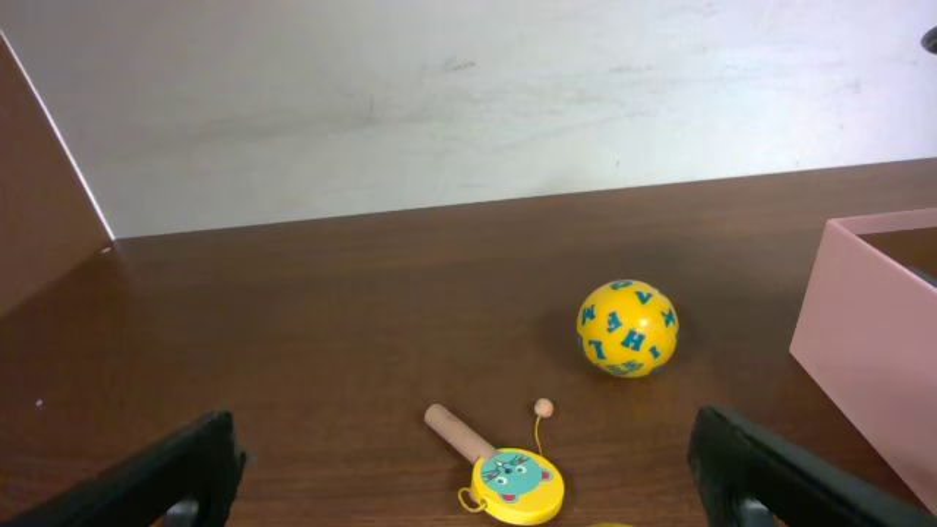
### State the lateral offset of the yellow ball at [625, 324] with respect to the gripper tips. (in centimeters) A rough figure will do. Say it as you would aloud.
Right by ten centimetres

### how far do I still have to push forward to be even with the yellow ball at [625, 324]
(in centimeters) A rough figure will do. Say it as you would aloud.
Eighteen centimetres

